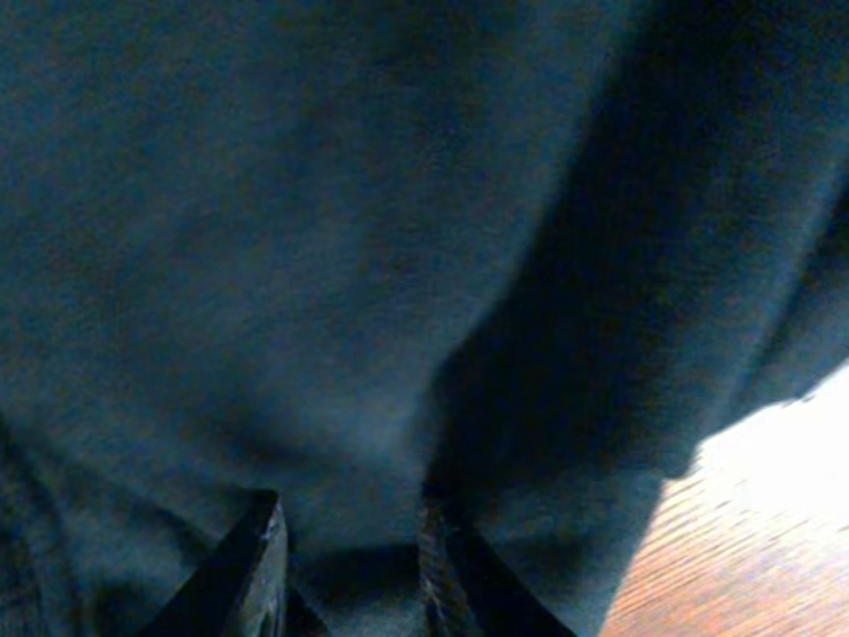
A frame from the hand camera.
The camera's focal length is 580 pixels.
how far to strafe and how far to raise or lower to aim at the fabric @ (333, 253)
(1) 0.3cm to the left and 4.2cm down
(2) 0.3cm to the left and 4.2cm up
(2)
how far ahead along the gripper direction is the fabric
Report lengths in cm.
1.3cm
